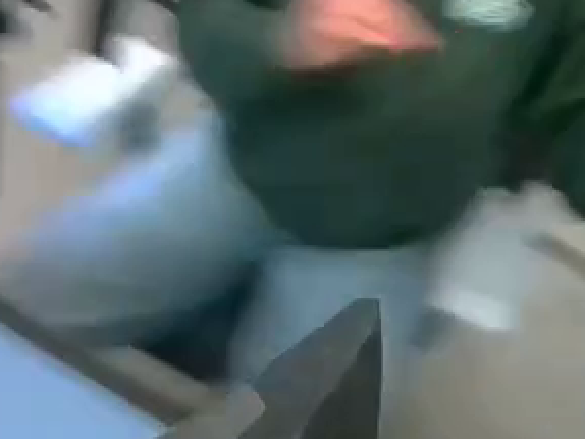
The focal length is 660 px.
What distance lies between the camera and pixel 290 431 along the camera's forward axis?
6.5 centimetres

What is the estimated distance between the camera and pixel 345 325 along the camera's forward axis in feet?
0.307

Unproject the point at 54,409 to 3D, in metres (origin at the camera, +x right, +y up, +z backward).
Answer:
(-0.161, -0.131, -0.499)

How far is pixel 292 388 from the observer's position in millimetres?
75

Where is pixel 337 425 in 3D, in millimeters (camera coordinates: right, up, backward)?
(5, -23, -75)

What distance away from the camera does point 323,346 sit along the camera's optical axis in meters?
0.087

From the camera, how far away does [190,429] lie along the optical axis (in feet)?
0.219

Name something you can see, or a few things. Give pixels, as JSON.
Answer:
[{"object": "green hoodie", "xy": [443, 62]}]

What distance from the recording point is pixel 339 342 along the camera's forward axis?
0.088 meters

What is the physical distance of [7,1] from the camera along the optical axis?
2.442 feet

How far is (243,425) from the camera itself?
6.8 cm
